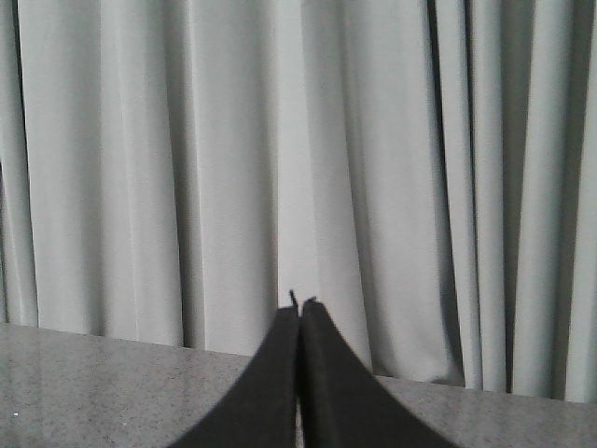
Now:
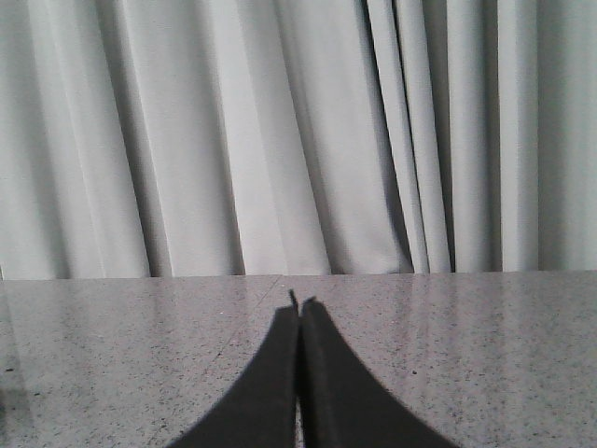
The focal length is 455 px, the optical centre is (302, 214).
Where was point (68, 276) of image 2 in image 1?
[101, 335]
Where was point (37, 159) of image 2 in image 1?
[88, 212]
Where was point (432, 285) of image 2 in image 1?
[487, 407]
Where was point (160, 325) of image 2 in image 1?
[187, 419]
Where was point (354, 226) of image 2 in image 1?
[402, 321]
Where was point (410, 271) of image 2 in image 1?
[461, 383]
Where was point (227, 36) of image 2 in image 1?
[288, 115]
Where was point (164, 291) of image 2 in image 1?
[195, 369]
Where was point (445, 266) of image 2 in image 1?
[501, 385]
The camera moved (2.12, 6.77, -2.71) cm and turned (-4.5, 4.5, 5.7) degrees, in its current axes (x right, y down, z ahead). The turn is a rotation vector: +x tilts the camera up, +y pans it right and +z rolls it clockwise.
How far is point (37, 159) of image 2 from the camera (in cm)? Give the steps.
Same point in image 1: (88, 212)
Lens distortion: small
With the camera's turn undone = (88, 212) rotated by (4.5, -4.5, -5.7) degrees = (41, 199)
Shift in y = 199 - 159 = 40 px
Pixels from centre = 199 - 214 = -15 px
Depth = (focal length * move down - pixels from centre * move ahead) / shift = (455 * 6.77 - (-15) * (-2.71)) / 40 = (3080.35 - 40.65) / 40 = 3039.7 / 40 = 76.0 cm
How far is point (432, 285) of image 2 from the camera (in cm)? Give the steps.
Same point in image 1: (487, 407)
Lens distortion: small
With the camera's turn undone = (487, 407) rotated by (4.5, -4.5, -5.7) degrees = (458, 345)
Shift in y = 345 - 285 = 60 px
Pixels from centre = 345 - 214 = 131 px
Depth = (focal length * move down - pixels from centre * move ahead) / shift = (455 * 6.77 - 131 * (-2.71)) / 60 = (3080.35 - (-355.01)) / 60 = 3435.36 / 60 = 57.3 cm
